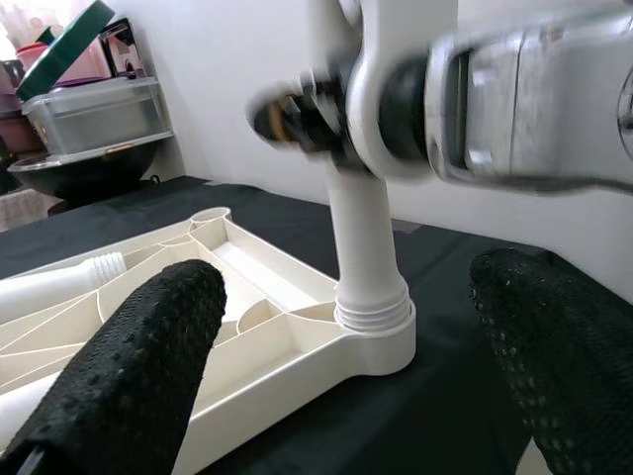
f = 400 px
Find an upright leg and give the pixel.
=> (365, 246)
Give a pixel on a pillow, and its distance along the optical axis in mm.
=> I don't see any pillow in this image.
